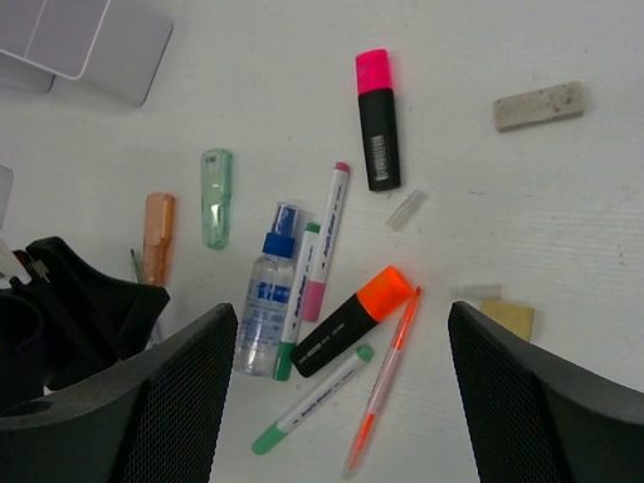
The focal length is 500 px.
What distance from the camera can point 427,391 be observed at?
331mm

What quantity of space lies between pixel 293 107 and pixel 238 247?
0.406 ft

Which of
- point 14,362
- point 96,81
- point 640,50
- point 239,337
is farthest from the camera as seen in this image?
point 96,81

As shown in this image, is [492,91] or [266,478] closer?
[492,91]

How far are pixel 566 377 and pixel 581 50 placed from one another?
0.298 m

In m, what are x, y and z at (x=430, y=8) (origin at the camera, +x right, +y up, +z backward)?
(0.081, 0.173, -0.362)

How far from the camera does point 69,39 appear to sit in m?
0.441

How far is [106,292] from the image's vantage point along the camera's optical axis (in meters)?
0.327

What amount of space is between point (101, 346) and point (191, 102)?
241 mm

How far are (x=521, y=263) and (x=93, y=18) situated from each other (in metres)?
0.415

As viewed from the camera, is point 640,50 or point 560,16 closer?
point 640,50

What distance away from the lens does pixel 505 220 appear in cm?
32.1

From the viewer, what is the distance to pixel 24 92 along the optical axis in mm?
582

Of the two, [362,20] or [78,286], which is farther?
[362,20]

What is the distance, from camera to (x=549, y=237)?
307 millimetres

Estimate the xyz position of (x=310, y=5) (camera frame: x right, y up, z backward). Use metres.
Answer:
(-0.010, 0.197, -0.413)

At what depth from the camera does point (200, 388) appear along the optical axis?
0.111 meters

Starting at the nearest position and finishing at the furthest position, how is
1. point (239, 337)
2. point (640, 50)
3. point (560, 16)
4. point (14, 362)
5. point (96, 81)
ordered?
point (14, 362)
point (640, 50)
point (560, 16)
point (239, 337)
point (96, 81)

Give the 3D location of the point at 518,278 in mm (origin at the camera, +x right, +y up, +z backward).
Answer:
(127, -24, -312)

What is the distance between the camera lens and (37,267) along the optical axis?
0.950 feet

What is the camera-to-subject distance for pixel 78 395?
0.268ft

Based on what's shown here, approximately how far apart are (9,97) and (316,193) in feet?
1.436

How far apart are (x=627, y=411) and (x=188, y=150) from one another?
439mm
